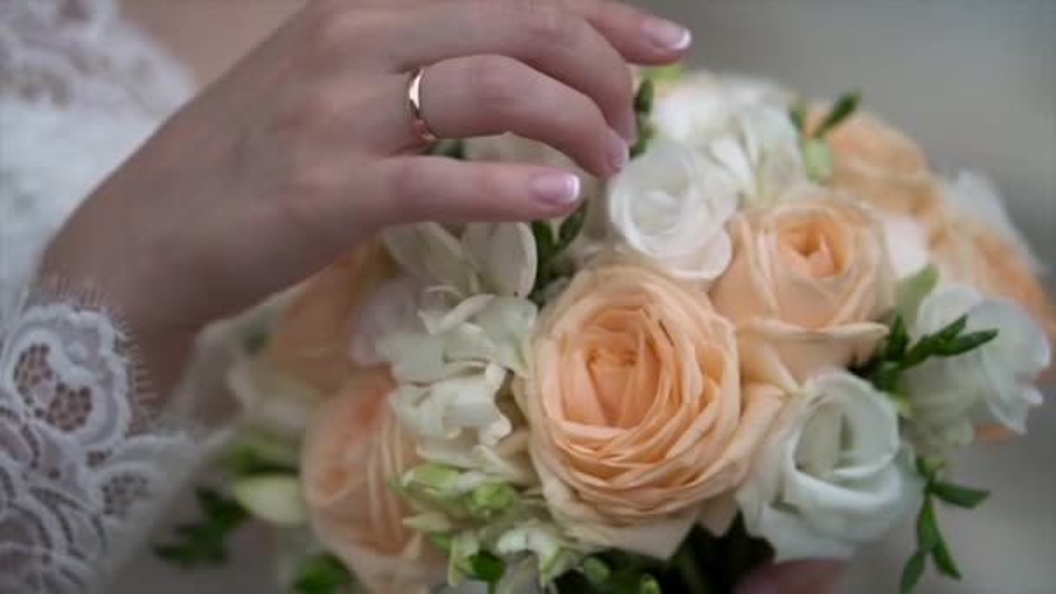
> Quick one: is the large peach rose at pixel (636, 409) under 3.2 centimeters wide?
nope
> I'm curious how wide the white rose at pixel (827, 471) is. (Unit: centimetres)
around 4.8 centimeters
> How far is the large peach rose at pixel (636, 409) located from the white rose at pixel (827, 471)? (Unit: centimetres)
around 5.0 centimeters
